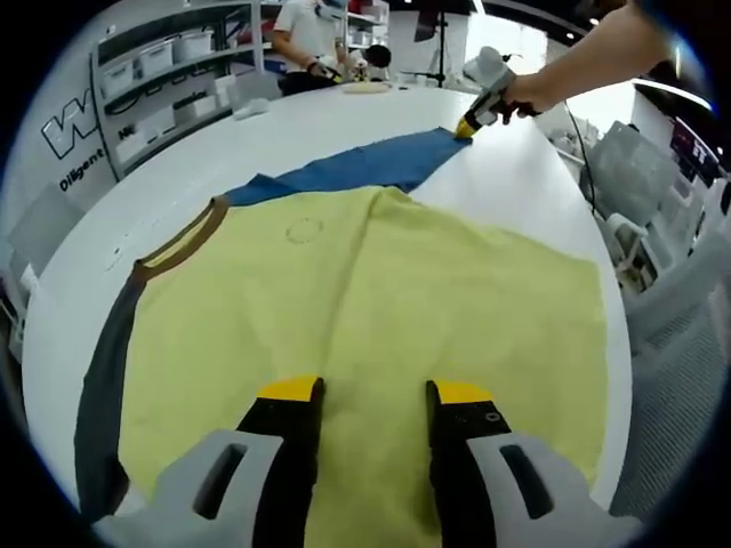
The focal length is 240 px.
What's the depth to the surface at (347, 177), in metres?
0.259
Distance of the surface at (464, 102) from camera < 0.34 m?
no
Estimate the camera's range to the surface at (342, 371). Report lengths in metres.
0.123
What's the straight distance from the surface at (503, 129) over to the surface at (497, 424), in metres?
0.727
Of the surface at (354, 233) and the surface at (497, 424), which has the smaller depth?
surface at (497, 424)
